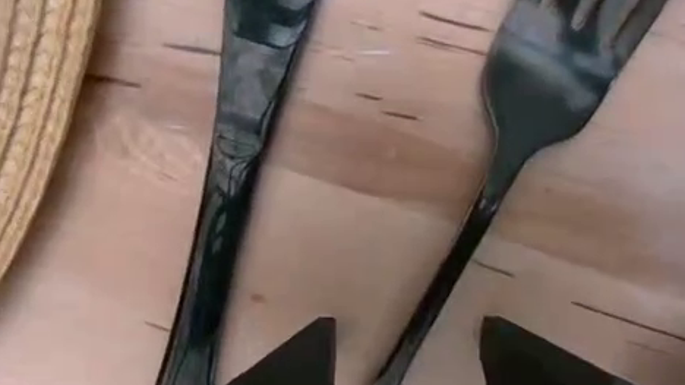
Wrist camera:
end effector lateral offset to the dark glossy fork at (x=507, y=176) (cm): 2.1 right
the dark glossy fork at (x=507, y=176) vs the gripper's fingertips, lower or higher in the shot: higher
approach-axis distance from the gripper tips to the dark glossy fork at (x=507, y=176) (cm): 0.7
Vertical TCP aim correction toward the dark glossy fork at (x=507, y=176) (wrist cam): up
